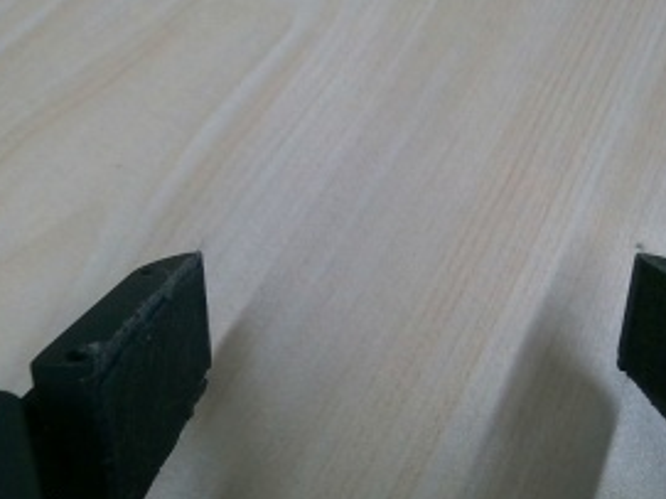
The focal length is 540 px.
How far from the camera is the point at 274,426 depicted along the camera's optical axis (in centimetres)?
10.3

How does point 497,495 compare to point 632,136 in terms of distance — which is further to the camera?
point 632,136

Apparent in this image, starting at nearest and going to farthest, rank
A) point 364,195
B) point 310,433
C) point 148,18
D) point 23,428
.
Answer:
point 23,428, point 310,433, point 364,195, point 148,18

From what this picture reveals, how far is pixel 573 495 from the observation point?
0.10 meters

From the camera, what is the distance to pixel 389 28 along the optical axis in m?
0.15

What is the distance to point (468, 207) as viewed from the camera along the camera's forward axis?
0.400ft

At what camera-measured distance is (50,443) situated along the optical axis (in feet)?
0.22

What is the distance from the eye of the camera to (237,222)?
12.2 centimetres

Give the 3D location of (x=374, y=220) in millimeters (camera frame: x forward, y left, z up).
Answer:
(121, -10, 7)

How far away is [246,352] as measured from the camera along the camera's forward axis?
110mm

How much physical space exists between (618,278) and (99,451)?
10.4 centimetres

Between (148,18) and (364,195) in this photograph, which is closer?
(364,195)

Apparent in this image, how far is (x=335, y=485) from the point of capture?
9.9 centimetres

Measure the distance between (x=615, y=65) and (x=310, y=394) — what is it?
4.62 inches

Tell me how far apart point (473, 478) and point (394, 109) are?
0.09m

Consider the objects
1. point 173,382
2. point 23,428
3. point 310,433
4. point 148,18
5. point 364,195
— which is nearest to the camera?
point 23,428

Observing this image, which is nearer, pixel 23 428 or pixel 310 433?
pixel 23 428

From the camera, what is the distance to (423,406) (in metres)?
0.10

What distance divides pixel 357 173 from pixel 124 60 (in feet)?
0.23

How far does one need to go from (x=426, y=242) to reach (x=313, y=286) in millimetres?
27

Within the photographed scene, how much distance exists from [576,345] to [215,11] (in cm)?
12.7

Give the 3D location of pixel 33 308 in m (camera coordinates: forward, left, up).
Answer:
(0.116, 0.062, -0.012)

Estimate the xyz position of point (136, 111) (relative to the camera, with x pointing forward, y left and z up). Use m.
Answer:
(0.136, 0.049, 0.034)
